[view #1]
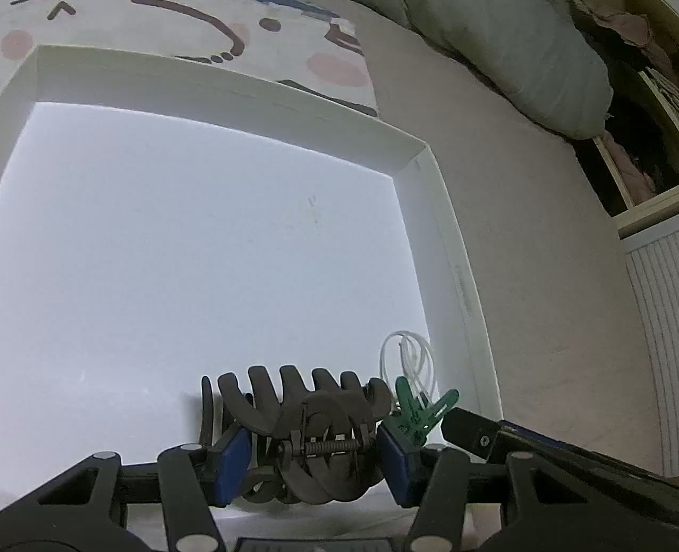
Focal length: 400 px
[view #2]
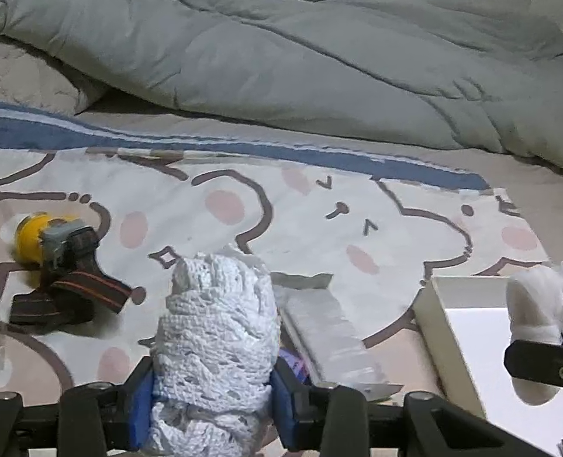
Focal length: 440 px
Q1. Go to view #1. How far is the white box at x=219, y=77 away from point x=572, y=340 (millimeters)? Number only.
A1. 548

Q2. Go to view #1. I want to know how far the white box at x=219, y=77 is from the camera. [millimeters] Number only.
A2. 242

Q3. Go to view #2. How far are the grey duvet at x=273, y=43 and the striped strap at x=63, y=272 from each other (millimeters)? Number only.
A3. 561

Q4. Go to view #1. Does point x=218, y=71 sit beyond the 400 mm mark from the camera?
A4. No.

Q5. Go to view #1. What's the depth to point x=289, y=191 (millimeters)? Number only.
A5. 285

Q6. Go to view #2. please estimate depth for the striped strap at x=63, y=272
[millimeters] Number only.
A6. 333

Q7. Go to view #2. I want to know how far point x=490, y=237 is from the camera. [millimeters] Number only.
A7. 625

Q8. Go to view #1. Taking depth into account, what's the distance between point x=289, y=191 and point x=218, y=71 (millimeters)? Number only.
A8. 103

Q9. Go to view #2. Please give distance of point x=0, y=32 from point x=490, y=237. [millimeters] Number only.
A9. 784

